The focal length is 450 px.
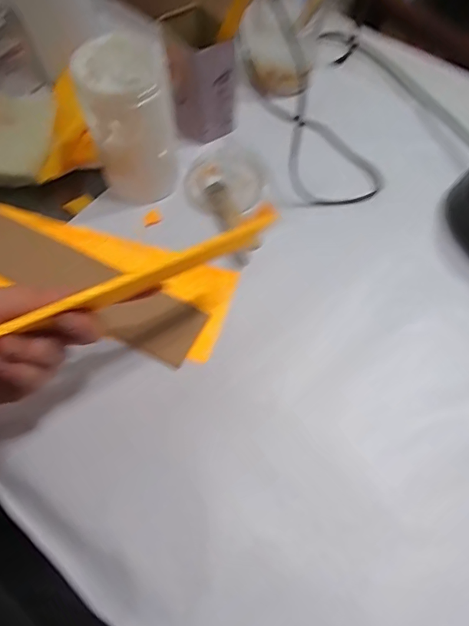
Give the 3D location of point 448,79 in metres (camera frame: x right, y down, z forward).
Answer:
(0.282, -0.308, 0.592)

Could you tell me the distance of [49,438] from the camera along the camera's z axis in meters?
0.390

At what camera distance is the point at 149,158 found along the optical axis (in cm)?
46.4

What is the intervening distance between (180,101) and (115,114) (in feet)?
0.458

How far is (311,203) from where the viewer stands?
0.490 meters

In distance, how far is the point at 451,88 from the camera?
58.3cm

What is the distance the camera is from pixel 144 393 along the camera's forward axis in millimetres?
408

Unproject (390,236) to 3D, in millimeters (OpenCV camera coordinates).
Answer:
(167, -82, 478)

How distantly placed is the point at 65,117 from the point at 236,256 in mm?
261

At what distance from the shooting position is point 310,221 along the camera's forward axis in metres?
0.483

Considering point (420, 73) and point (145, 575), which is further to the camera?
point (420, 73)

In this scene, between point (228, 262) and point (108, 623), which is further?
point (228, 262)

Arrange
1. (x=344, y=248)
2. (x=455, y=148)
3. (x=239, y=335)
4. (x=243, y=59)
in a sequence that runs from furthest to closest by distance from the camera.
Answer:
1. (x=243, y=59)
2. (x=455, y=148)
3. (x=344, y=248)
4. (x=239, y=335)

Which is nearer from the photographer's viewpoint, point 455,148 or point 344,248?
point 344,248

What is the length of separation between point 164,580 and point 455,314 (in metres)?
0.353

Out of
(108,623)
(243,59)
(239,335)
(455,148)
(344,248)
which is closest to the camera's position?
(108,623)

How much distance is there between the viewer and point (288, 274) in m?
0.457

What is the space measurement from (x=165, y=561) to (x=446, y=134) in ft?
1.779

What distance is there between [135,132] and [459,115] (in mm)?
402

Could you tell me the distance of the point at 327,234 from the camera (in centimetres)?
47.7

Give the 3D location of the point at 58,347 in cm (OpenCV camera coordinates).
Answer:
(-11.5, 2.2, 29.2)

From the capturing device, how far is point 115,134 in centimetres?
41.4

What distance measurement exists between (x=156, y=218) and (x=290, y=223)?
0.145 m
